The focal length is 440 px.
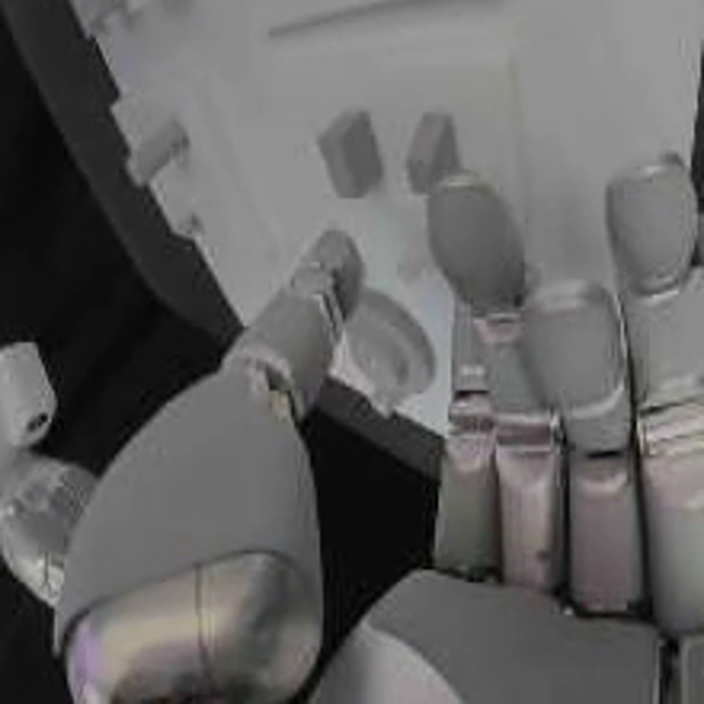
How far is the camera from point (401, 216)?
0.571ft

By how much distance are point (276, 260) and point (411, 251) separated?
0.121 meters

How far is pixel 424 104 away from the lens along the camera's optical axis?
0.128 metres

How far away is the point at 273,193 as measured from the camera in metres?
0.229

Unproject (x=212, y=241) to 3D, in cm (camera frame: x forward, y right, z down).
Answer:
(32.8, -10.9, -6.7)

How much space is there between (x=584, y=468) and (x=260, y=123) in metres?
0.183

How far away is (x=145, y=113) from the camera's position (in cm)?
27.2

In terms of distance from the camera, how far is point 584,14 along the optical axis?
0.084m

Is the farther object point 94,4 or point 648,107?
point 94,4

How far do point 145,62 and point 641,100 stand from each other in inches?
10.69

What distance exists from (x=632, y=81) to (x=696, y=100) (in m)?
0.017

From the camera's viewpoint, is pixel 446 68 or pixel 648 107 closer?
pixel 648 107

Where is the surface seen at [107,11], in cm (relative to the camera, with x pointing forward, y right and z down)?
(20.0, -14.5, -14.9)

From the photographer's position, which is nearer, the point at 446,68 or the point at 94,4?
the point at 446,68

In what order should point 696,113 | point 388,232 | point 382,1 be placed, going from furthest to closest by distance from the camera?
point 388,232
point 382,1
point 696,113

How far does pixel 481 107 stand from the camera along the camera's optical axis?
4.55 inches

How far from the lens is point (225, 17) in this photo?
0.550 ft

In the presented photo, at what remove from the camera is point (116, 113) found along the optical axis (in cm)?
30.6

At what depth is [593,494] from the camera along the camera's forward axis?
0.262 feet

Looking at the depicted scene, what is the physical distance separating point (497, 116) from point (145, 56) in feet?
0.751

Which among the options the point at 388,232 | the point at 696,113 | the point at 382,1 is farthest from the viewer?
the point at 388,232

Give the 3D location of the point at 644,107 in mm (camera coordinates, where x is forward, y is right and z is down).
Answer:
(87, 73, -50)

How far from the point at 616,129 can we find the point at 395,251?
0.364 ft
